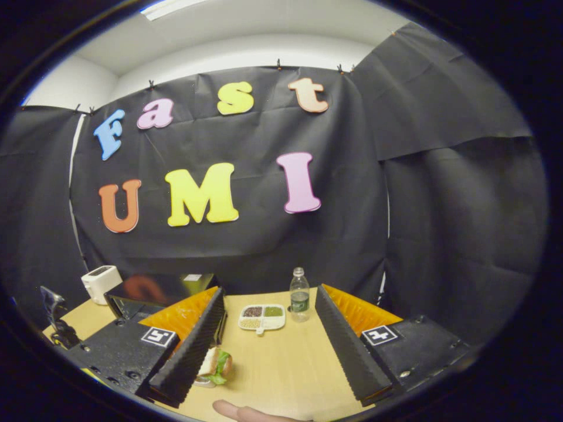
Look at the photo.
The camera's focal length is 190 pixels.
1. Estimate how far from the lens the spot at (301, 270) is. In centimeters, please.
About 56.3 cm.
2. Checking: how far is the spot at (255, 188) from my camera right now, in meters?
About 0.839 m.
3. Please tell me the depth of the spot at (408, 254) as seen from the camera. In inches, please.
About 27.7 in.
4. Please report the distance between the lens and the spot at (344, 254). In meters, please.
About 0.889 m.
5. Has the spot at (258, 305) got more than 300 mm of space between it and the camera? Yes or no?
Yes.
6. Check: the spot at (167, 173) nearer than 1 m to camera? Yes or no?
Yes.
